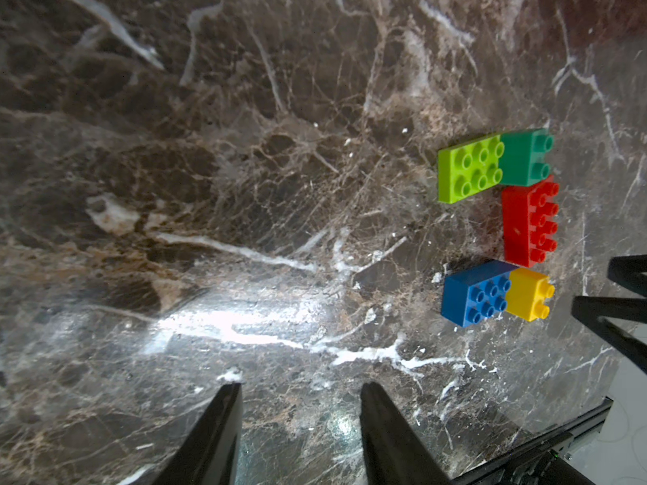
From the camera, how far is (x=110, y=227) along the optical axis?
0.321 ft

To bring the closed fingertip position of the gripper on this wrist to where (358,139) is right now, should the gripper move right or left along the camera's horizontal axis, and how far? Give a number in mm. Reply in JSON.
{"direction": "right", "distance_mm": 26}

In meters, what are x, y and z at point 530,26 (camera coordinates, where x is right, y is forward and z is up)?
(0.139, 0.197, 0.138)

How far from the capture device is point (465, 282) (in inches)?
8.18

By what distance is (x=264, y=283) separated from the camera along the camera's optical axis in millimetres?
138

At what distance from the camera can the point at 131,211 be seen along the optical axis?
0.329 ft

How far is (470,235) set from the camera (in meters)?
0.220

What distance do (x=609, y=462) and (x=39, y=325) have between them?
3.255 ft

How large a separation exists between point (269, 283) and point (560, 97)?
0.273 metres

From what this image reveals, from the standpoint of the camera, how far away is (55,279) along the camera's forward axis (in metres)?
0.093

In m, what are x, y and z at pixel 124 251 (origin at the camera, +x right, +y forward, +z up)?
(-0.080, 0.102, -0.003)

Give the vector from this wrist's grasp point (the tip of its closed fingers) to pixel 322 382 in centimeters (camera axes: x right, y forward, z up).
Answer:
(0.7, 8.2, -3.5)

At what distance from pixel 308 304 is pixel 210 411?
0.084 meters

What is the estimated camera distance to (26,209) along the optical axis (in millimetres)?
84

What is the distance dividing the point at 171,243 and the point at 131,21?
7.6 centimetres

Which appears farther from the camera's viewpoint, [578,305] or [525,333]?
[525,333]

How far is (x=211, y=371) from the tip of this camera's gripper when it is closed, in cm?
6.4

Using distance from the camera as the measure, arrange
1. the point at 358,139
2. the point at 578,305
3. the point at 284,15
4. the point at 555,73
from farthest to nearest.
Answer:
1. the point at 555,73
2. the point at 578,305
3. the point at 358,139
4. the point at 284,15

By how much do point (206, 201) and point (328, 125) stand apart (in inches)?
2.70

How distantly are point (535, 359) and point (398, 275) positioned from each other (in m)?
0.283

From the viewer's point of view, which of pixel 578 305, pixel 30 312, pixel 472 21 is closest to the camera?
pixel 30 312

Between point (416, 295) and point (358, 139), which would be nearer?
point (358, 139)

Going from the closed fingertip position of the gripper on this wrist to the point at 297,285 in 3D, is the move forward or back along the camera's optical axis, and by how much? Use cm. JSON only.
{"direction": "forward", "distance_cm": 5.4}

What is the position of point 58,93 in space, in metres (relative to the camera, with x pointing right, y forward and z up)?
(-0.088, 0.082, 0.046)

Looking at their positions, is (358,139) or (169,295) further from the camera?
(358,139)

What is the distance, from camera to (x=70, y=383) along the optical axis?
0.102 m

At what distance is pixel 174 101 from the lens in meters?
0.100
